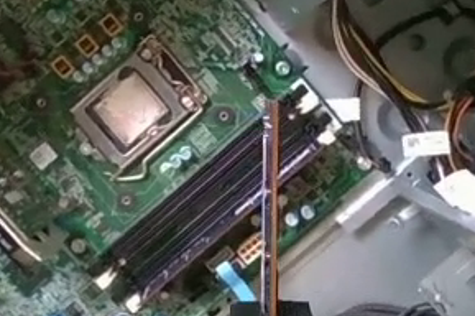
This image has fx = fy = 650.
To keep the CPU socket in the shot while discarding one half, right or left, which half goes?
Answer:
right
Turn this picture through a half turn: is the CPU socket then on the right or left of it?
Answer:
right
